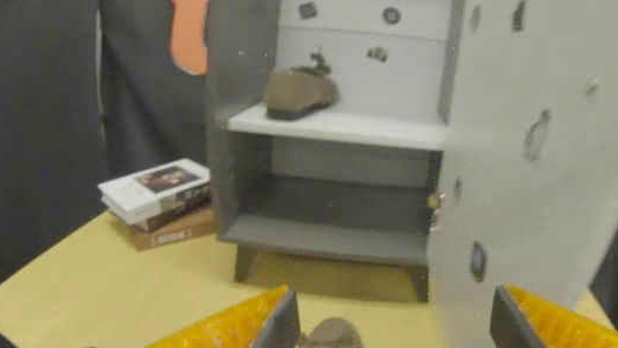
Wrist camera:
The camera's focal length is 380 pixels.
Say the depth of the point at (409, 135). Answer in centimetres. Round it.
54
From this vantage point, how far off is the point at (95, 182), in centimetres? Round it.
107
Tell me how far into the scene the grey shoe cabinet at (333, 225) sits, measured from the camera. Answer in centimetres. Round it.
67
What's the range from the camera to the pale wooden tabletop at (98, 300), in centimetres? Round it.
57
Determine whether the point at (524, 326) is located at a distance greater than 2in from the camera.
Yep.
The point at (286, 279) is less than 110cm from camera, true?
Yep.
